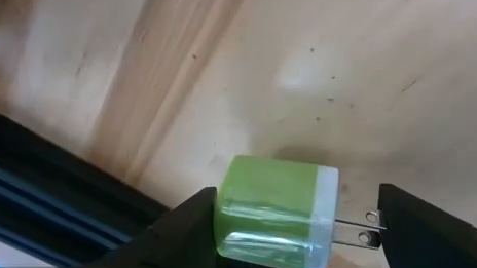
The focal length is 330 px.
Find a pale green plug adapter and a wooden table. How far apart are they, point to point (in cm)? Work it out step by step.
Pale green plug adapter: pixel (273, 214), depth ≈ 9.0 cm
Wooden table: pixel (433, 66), depth ≈ 8.7 cm
Difference in the image plane ≈ 5.8 cm
Depth difference = 9.0 − 8.7 = 0.3 cm
Distance = √(difference in the image plane² + depth difference²) = √(5.8² + 0.3²) = 5.8 cm
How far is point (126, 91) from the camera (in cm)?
11.4
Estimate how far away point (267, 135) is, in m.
0.114
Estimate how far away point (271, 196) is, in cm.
9.2
